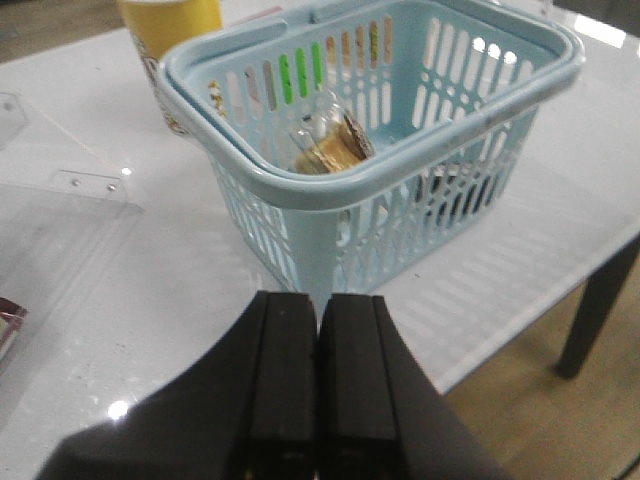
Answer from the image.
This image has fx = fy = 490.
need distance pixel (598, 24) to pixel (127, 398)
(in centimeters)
90.4 centimeters
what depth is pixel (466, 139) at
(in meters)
0.335 meters
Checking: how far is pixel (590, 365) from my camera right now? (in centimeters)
124.8 centimeters
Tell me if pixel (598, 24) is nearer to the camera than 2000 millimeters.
Yes
